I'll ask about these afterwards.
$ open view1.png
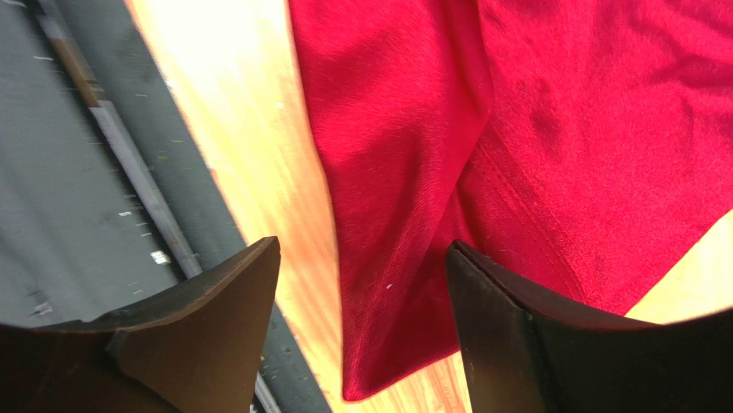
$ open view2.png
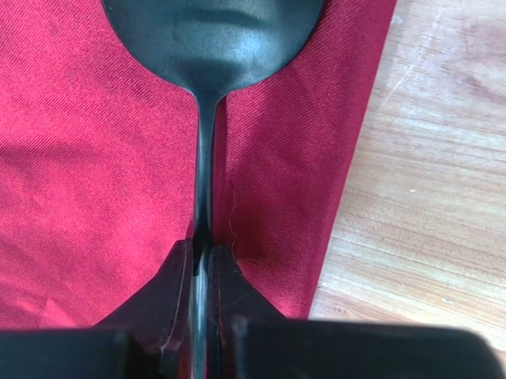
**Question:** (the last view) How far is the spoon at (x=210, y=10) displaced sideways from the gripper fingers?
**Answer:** 0.3 centimeters right

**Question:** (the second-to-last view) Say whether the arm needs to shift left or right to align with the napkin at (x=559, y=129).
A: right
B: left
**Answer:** A: right

